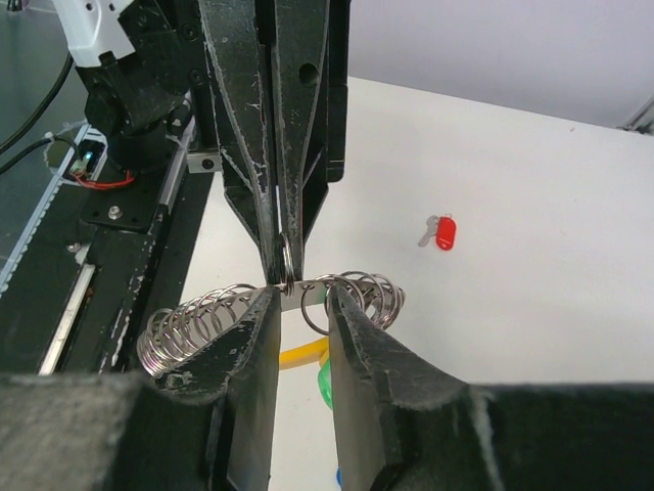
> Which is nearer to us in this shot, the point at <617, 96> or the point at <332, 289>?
the point at <332, 289>
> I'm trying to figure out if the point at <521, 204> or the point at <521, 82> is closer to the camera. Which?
the point at <521, 204>
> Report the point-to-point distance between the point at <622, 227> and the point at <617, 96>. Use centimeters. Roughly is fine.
29 centimeters
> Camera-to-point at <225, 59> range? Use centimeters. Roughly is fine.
16 centimeters
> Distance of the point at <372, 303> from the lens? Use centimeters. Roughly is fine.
17 centimeters
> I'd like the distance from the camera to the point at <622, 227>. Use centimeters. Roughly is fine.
60 centimeters
